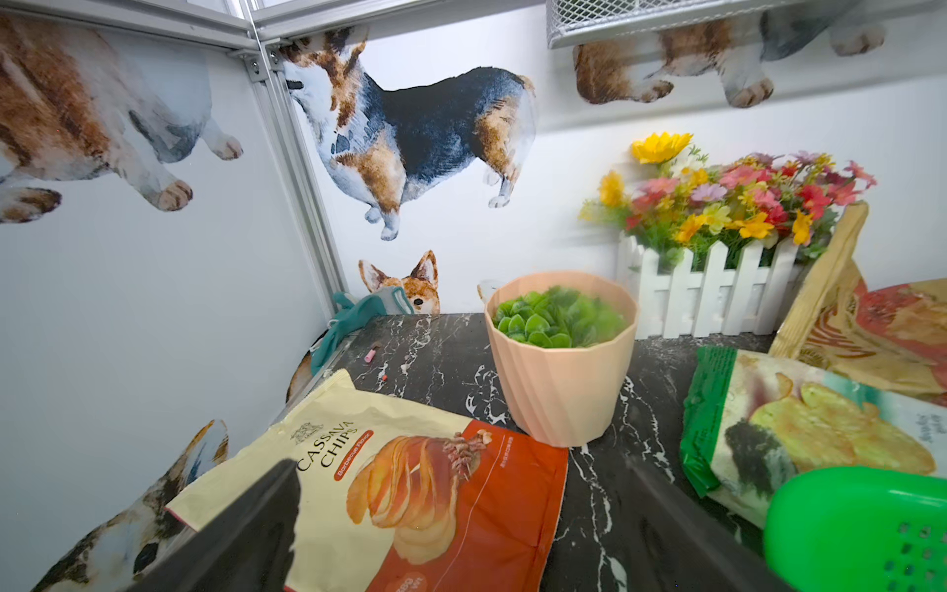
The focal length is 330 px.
What's the lateral misalignment of the cream-and-orange crinkly bag at (432, 498) relative to the jaws, in m? Number only. Positive means right. -0.026
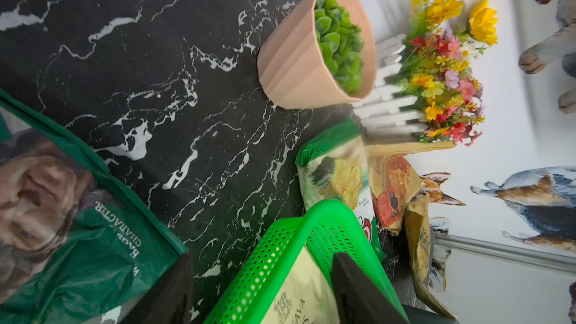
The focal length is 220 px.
What's the lateral misalignment of the green-white bag at (68, 246) relative to the jaws, in m? Number only. Positive means right. -0.144
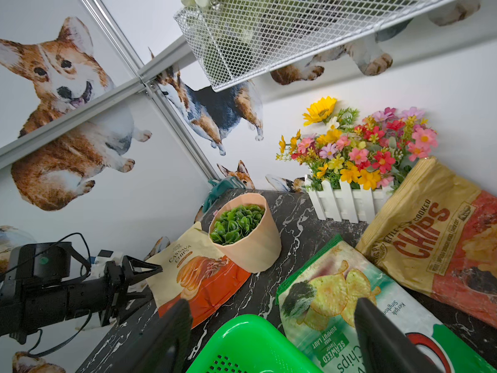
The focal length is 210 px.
What's the lateral misalignment of the green basket at (248, 347) relative to the jaws, in m? Number only. Positive means right. -0.038
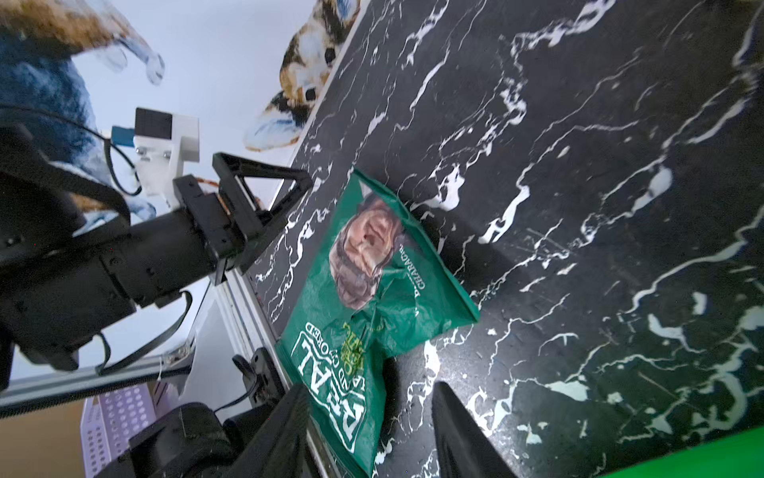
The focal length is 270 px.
What's the lateral misalignment of the green-white bag at (383, 296) relative to the jaws, in m? Number only. Use signs: + is right. +0.009
